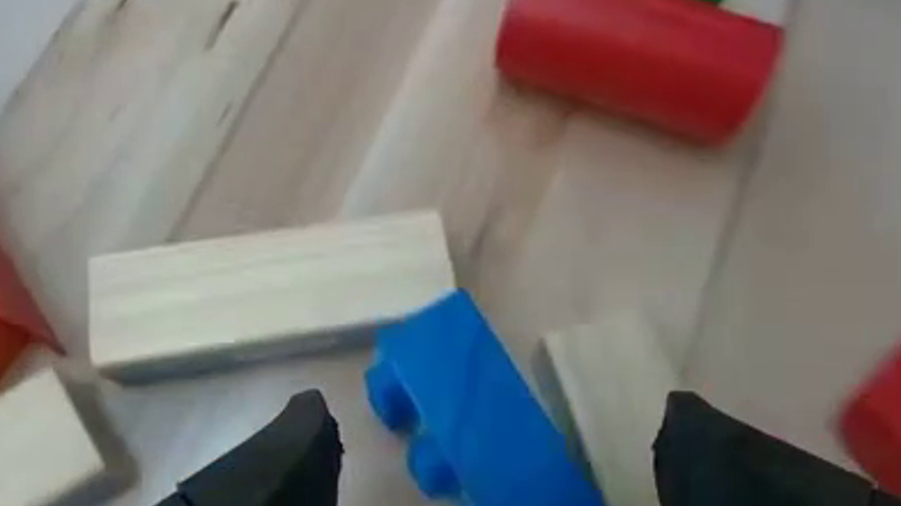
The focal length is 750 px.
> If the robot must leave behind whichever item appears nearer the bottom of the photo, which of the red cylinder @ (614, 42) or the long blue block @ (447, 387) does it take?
the red cylinder
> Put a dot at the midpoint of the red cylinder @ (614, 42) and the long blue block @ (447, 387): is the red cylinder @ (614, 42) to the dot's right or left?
right
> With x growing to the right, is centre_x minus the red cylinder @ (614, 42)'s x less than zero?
yes
